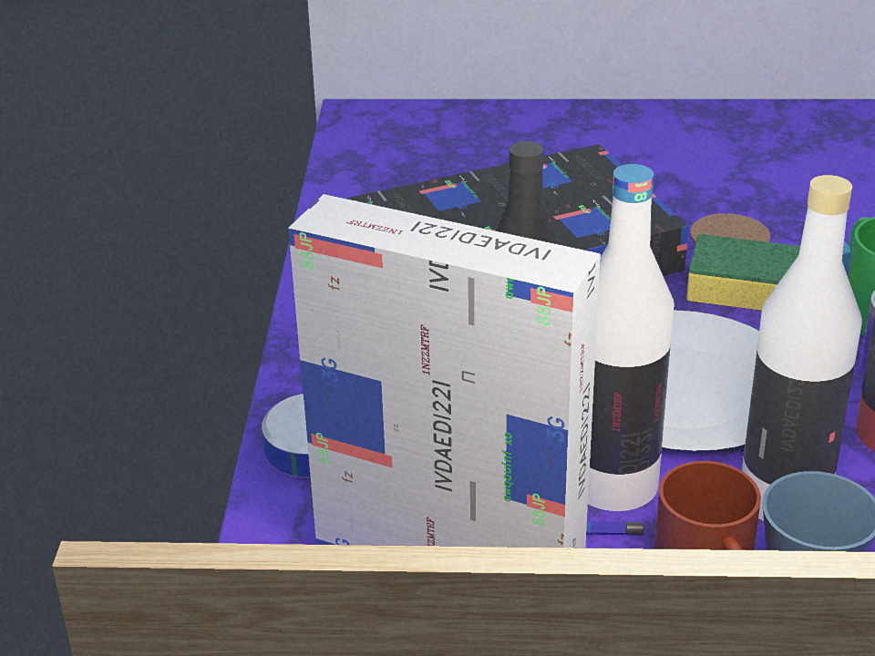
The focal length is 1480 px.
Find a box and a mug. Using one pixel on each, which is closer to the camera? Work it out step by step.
Box: pixel (443, 380), depth ≈ 105.3 cm
Mug: pixel (862, 265), depth ≈ 141.7 cm
Compare the depths: 105.3 < 141.7
Closer: box
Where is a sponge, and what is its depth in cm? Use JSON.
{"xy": [736, 271], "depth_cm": 147.5}
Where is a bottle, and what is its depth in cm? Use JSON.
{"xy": [629, 353], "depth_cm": 115.1}
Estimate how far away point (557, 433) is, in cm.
103.4
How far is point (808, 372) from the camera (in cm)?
113.4
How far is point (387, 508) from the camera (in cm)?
115.0
